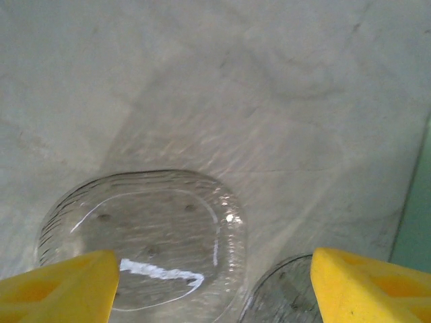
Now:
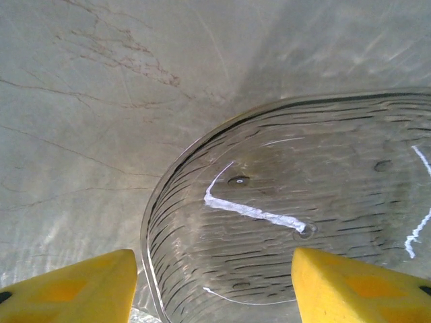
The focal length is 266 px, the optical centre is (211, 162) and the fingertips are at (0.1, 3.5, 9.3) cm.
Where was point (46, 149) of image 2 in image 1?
out of view
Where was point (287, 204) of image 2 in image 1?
[136, 233]
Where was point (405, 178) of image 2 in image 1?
[206, 215]
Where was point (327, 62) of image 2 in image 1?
[146, 154]
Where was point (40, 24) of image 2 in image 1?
out of view
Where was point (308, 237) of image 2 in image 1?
[153, 255]
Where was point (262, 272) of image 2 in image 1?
[127, 284]
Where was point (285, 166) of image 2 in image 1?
[132, 208]
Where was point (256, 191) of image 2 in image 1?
[115, 224]
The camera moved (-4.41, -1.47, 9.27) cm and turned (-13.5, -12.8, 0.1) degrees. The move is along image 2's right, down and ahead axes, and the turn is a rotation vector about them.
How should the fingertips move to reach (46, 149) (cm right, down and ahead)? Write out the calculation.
In image 1: out of view, so can't triangulate
Depth by eye ≈ 9.7 cm
Right of the camera = (x - centre x) · depth / focal length = (46 - 211) · 9.7 / 266 = -6.0 cm
Down from the camera = (y - centre y) · depth / focal length = (149 - 162) · 9.7 / 266 = -0.5 cm
Offset = (right, down, depth) - fingertips = (-6.0, -0.5, 9.7) - (0.1, 3.5, 9.3) = (-6.1, -4.0, 0.4) cm
Would the fingertips close on that exact spot? no
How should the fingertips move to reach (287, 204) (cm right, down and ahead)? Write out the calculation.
In image 1: (136, 233)
Lens distortion: small
Without the rotation = (136, 233) rotated by (13.5, 12.8, -0.1) degrees = (199, 167)
Parallax in x = 199 - 287 = -88 px
Pixels from centre = 199 - 211 = -12 px
Depth = (focal length · move right - pixels from centre · move ahead) / parallax = (266 · (-4.41) - (-12) · 9.27) / (-88) = (-1173.06 - (-111.24)) / (-88) = -1061.82 / (-88) = 12.1 cm
Right of the camera = (x - centre x) · depth / focal length = (287 - 211) · 12.1 / 266 = 3.5 cm
Down from the camera = (y - centre y) · depth / focal length = (204 - 162) · 12.1 / 266 = 1.9 cm
Offset = (right, down, depth) - fingertips = (3.5, 1.9, 12.1) - (0.1, 3.5, 9.3) = (3.4, -1.6, 2.8) cm
Would the fingertips close on that exact spot? no
